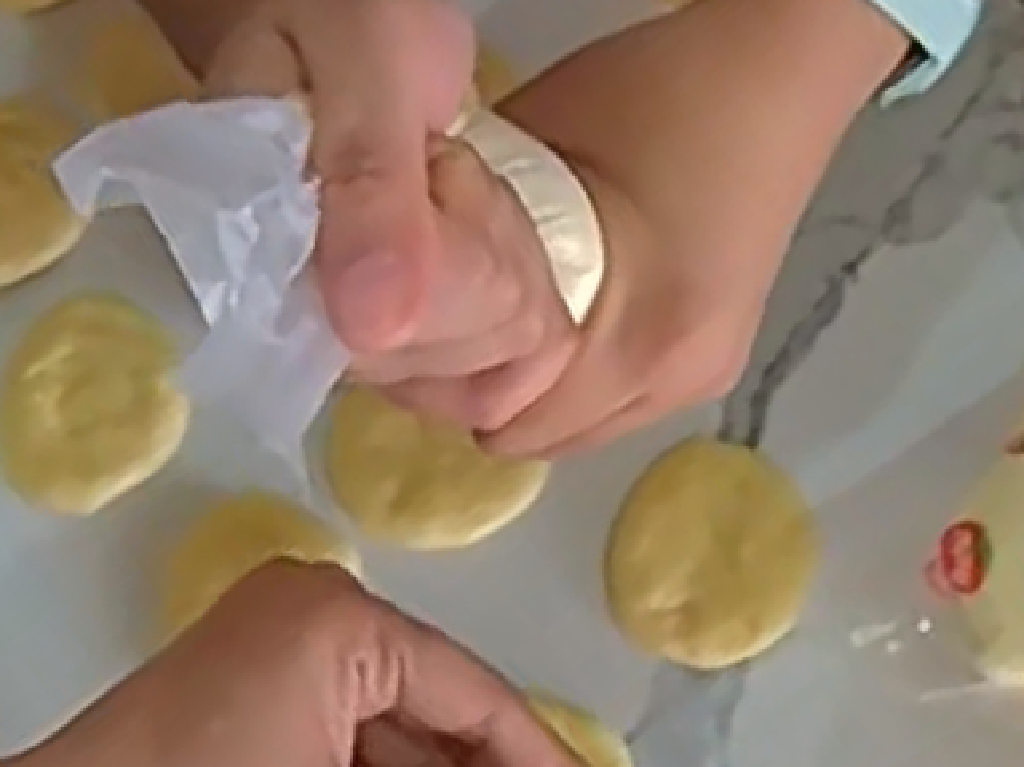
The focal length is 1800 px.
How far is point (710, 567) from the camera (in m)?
0.460
